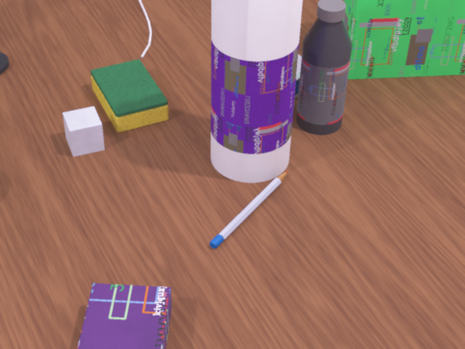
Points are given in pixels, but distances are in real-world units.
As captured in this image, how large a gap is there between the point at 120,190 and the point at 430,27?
0.430m

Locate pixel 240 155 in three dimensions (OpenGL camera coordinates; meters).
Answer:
(0.009, 0.020, -0.875)

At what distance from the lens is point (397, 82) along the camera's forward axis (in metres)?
1.050

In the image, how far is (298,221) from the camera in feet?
2.803

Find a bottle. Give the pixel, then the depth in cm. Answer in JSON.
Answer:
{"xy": [324, 70], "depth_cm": 90.7}

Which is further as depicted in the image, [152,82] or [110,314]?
[152,82]

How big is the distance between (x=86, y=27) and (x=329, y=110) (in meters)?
0.388

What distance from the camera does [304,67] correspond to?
0.923 metres

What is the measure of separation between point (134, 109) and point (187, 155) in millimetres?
84

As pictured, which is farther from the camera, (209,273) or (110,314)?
(209,273)

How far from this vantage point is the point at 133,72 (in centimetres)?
100.4

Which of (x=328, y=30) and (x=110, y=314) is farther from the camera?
(x=328, y=30)

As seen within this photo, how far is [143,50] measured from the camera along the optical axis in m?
1.094

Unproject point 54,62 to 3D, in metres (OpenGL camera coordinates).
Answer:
(-0.229, 0.143, -1.068)

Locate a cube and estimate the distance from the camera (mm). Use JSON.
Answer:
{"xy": [83, 131], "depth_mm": 909}

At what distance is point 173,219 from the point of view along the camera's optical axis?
852 millimetres

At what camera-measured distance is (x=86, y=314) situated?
0.718 m

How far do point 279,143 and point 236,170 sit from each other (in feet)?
0.181

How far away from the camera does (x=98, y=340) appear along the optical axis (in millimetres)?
697
